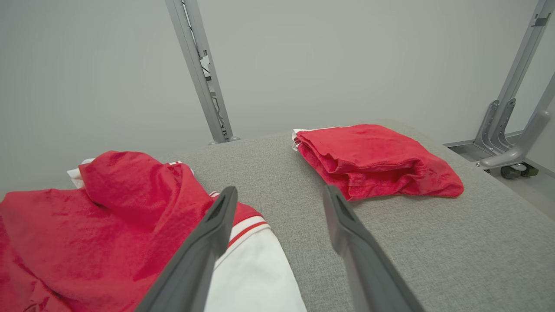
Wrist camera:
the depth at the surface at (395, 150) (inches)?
9.9 inches
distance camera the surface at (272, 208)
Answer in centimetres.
24.3 centimetres
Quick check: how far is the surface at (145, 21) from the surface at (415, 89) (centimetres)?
81.3 centimetres
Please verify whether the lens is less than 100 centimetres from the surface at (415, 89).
Yes
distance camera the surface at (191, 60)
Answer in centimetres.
57.2 centimetres
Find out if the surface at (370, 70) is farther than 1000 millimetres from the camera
No
